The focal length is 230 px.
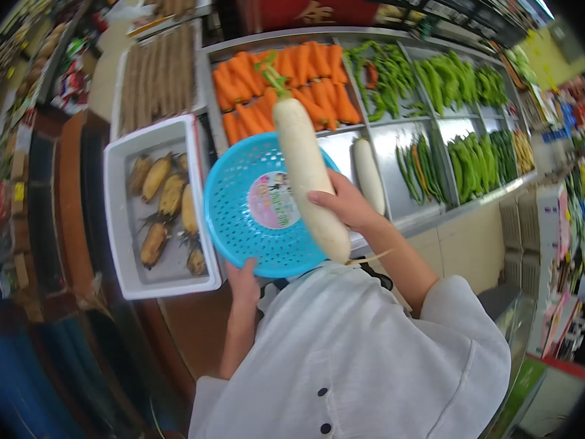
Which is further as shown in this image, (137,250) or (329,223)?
(137,250)

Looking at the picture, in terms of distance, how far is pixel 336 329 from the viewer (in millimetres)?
294

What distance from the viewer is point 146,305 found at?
50.21 inches

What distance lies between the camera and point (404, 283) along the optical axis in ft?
1.204

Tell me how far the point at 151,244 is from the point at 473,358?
78.9cm

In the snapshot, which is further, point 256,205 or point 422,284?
point 256,205

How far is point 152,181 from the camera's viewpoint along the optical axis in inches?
23.85

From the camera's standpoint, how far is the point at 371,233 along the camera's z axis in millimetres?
362

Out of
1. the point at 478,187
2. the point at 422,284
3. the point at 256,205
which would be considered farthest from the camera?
the point at 478,187

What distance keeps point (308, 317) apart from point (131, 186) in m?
0.687

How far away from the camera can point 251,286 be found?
43.9 cm

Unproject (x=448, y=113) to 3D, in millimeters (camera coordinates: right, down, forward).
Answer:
(721, -487, 762)

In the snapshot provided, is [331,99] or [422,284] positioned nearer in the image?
[422,284]

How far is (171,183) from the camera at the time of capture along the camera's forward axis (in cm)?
62.1

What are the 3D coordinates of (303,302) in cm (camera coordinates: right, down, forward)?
(2.1, 15.1, 39.0)

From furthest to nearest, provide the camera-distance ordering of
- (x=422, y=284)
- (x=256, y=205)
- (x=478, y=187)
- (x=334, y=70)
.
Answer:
(x=478, y=187), (x=334, y=70), (x=256, y=205), (x=422, y=284)

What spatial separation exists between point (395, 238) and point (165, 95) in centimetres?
84.9

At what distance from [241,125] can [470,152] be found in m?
0.951

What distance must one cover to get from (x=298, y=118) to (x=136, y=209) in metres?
0.636

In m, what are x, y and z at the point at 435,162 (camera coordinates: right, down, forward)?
(0.621, -0.246, 0.810)

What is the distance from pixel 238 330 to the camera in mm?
420

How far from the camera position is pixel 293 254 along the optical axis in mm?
549

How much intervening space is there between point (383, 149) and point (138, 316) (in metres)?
1.737
